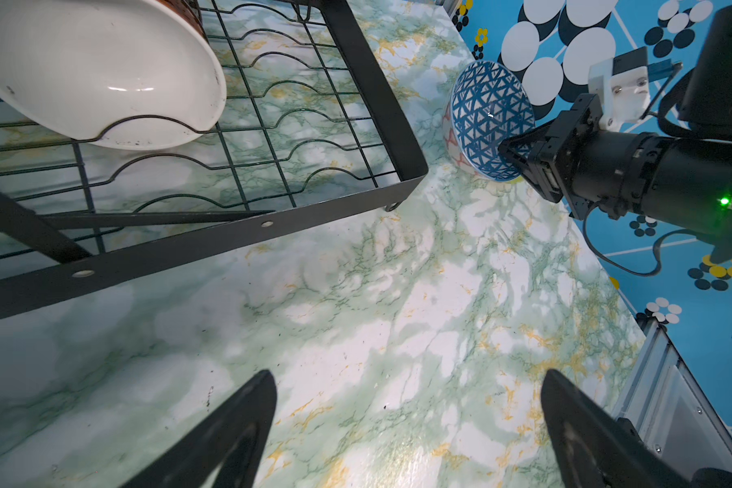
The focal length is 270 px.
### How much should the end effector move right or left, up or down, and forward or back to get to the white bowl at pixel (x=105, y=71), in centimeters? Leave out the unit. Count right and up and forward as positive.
(-22.6, +9.5, +17.3)

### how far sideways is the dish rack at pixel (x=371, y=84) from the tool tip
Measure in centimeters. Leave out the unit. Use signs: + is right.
-3.7

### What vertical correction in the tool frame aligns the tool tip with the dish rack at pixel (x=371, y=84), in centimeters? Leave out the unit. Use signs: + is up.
+8.6

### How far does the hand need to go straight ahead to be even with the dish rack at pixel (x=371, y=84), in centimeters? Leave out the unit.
29.5

